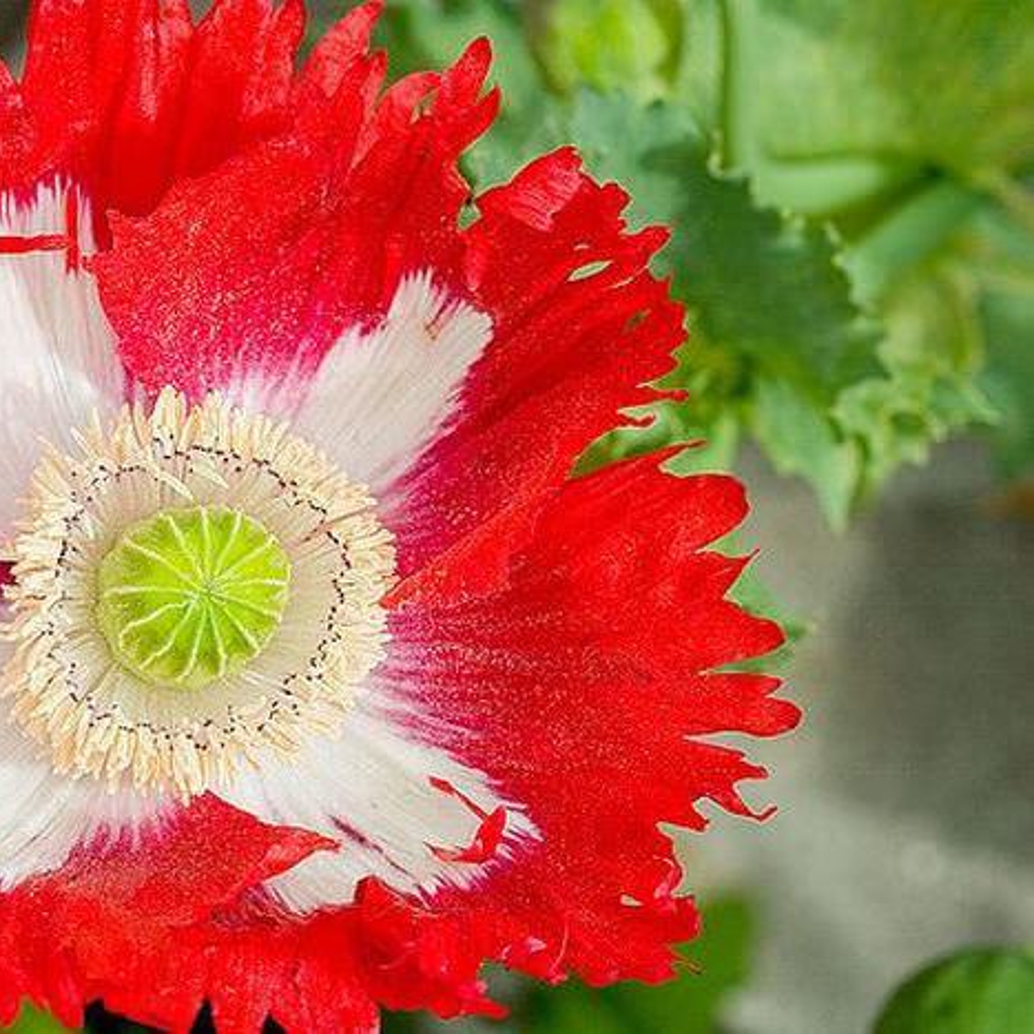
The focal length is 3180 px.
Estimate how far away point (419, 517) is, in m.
0.277
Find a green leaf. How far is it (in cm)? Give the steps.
Pixel: (742, 297)
Endpoints: (623, 98), (857, 492)
Apparent size = √((857 - 623)² + (492 - 98)²) = 458 px
True size ≈ 4.3 cm
Distance = focal length · true size / apparent size = 3180 · 4.3 / 458 = 29.9 cm
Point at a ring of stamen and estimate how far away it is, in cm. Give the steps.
Pixel: (209, 691)
Endpoints: (45, 749), (328, 461)
Apparent size = √((328 - 45)² + (749 - 461)²) = 404 px
True size ≈ 3.5 cm
Distance = focal length · true size / apparent size = 3180 · 3.5 / 404 = 27.5 cm
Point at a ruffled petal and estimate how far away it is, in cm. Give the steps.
Pixel: (598, 709)
Endpoints: (572, 970), (629, 461)
Apparent size = √((629 - 572)² + (970 - 461)²) = 512 px
True size ≈ 4.3 cm
Distance = focal length · true size / apparent size = 3180 · 4.3 / 512 = 26.7 cm
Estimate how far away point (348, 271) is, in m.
0.272
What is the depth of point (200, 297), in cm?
27.1
